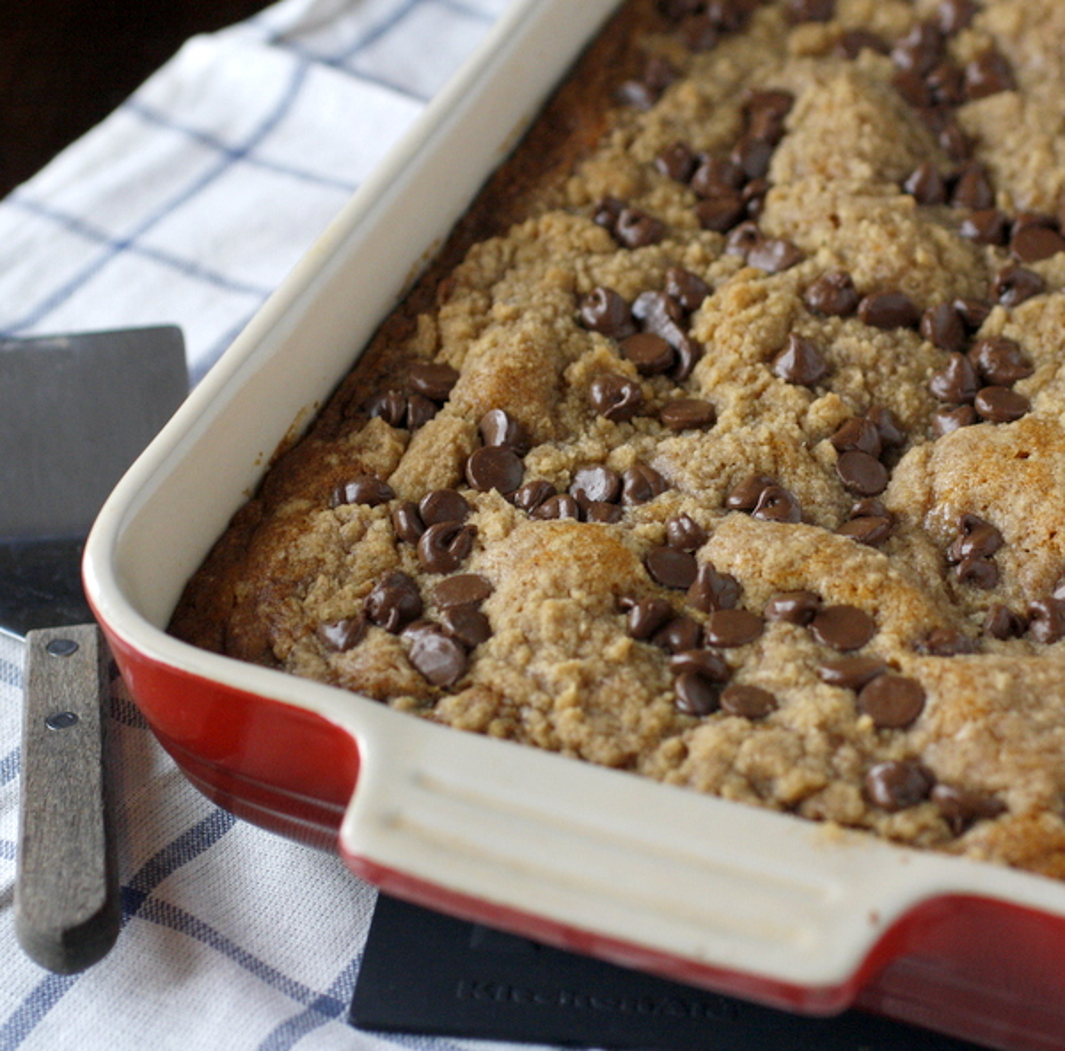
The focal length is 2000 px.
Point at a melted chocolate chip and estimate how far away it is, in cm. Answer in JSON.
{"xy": [851, 671], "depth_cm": 30.5}
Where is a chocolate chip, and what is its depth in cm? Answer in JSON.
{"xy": [964, 806], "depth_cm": 28.9}
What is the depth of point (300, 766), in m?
0.299
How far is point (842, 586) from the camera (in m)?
0.318
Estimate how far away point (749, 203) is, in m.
0.400
